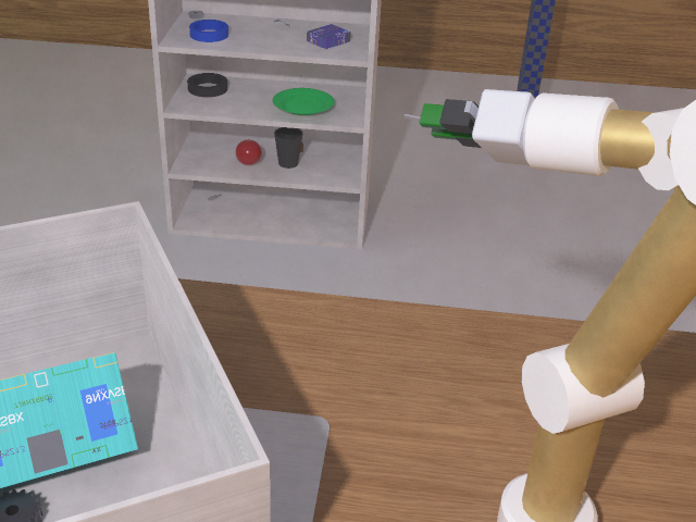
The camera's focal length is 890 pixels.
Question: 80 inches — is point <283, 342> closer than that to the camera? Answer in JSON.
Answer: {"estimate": true}

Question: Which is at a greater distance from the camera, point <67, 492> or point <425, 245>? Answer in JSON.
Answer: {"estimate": "point <425, 245>"}

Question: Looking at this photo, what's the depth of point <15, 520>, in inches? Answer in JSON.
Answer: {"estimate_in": 30.1}

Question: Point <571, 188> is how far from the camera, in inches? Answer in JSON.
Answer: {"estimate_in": 111.8}

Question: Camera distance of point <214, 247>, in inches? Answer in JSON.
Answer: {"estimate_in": 97.7}

